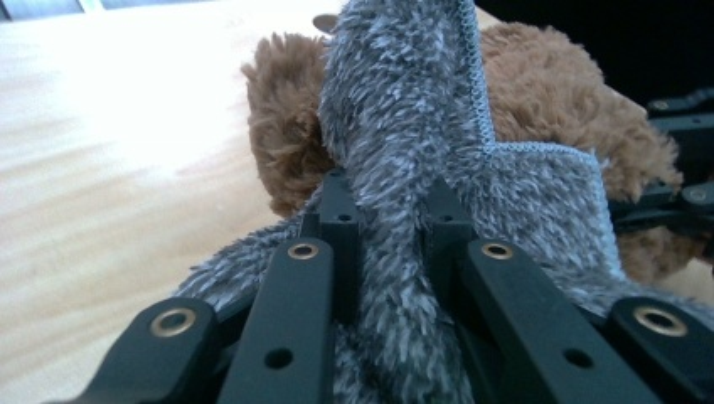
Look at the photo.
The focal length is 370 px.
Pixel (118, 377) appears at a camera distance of 4.9 centimetres.
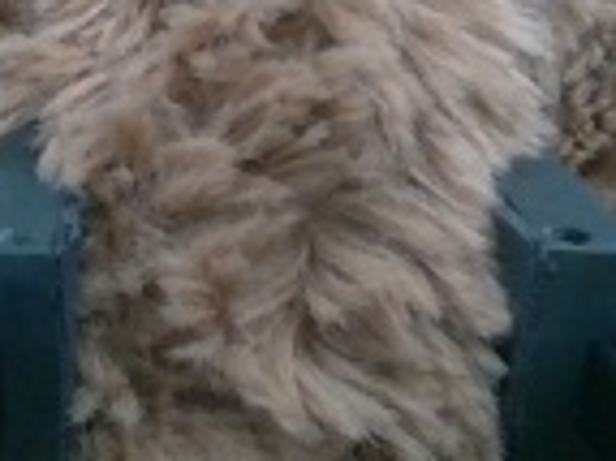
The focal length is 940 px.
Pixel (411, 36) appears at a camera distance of 8.1 centimetres.
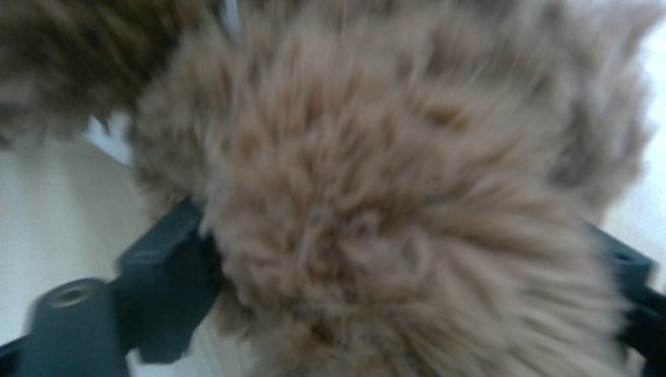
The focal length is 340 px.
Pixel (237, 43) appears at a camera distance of 8.1 centimetres.
